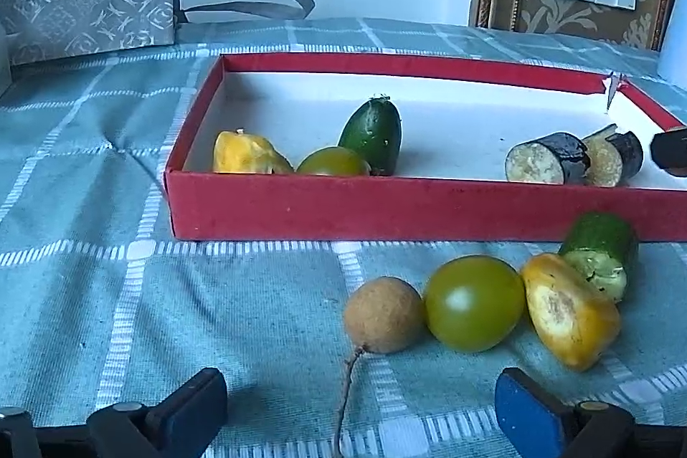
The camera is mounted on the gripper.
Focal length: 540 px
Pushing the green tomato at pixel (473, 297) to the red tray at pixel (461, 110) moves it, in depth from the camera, farther
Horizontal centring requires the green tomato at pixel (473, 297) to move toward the left.
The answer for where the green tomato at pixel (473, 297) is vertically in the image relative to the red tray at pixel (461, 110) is down.
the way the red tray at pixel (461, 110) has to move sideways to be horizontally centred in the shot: left.
